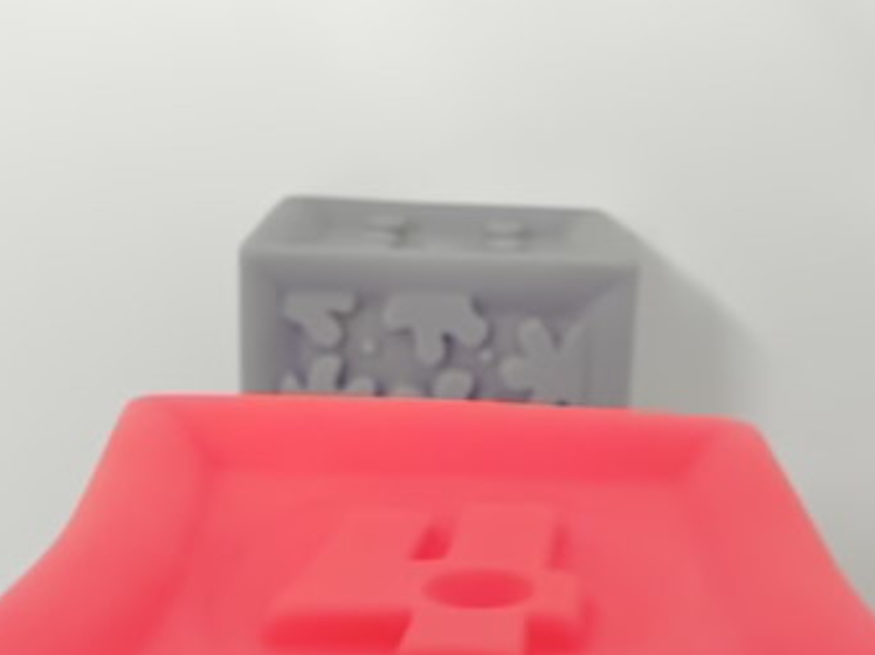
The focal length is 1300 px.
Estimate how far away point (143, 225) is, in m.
0.224
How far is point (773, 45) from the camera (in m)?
0.217
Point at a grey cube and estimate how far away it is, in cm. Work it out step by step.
Position in the image: (370, 295)
Opposite edges: (244, 292), (634, 308)
Span in pixels = √((634 − 244)² + (308 − 292)²) = 390 px
True span ≈ 5.2 cm
Distance from the camera = focal length × true span / span in pixels = 1300 × 5.2 / 390 = 17.3 cm
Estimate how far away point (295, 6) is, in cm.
21.4
